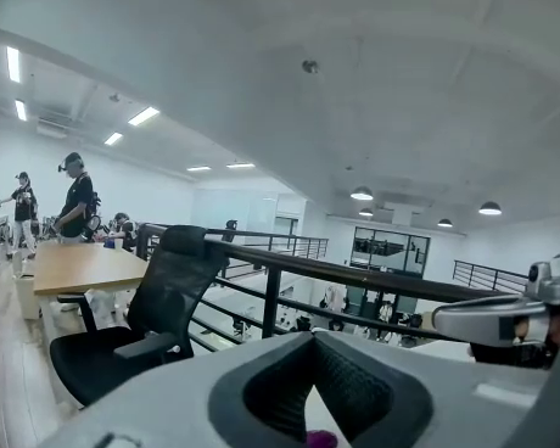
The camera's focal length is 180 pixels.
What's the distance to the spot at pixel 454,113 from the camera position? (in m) I'd estimate 2.200 m.
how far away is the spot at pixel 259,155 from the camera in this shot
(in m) Somewhere near 3.177 m.
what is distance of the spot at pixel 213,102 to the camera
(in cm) I'd say 208.9 cm.
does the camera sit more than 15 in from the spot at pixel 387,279 Yes
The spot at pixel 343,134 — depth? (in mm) That's 3788 mm.
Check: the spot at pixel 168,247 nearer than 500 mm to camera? No
